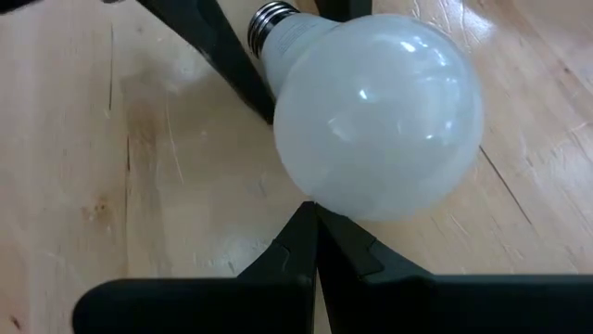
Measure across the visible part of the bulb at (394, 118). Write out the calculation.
Actual size ≈ 5.8 cm
Opposite edges: (276, 105), (482, 128)
Size in pixels = √((482 - 276)² + (128 - 105)²) = 207 px
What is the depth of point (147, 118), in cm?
13.0
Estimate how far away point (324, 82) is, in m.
0.080
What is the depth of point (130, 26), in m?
0.148
